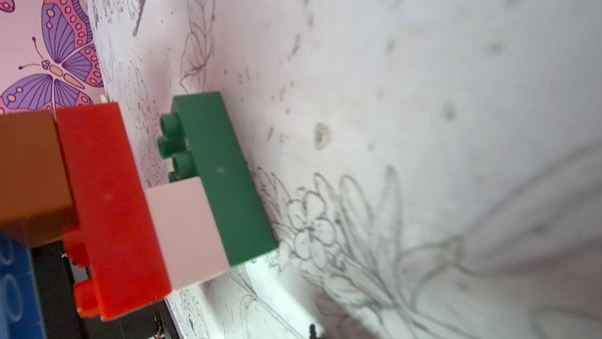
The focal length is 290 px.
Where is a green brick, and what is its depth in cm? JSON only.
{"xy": [206, 155], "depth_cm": 10.7}
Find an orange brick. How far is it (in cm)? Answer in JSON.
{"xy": [30, 207], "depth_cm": 8.3}
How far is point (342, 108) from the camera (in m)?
0.065
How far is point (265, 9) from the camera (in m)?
0.081
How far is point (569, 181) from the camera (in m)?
0.036
